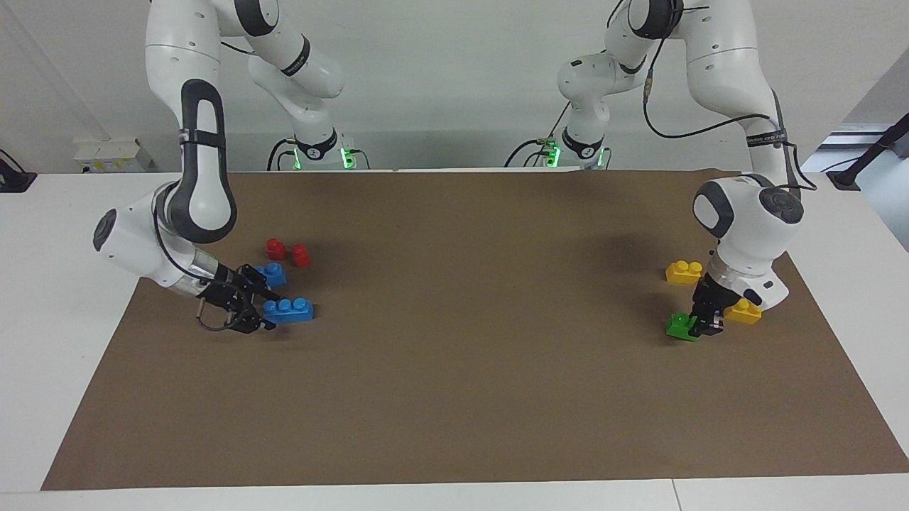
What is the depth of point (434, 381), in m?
0.893
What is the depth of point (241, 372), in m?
0.896
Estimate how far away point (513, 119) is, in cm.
187.1
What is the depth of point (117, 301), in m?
0.982
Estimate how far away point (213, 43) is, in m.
0.733
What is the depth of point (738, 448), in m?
0.824
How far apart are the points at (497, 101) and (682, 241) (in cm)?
100.2
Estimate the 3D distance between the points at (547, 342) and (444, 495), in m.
0.368
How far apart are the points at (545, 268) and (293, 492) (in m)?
0.696
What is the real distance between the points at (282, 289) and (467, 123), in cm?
119.0
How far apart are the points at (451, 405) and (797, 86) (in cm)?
198.5
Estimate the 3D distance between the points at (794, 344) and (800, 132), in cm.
153.6
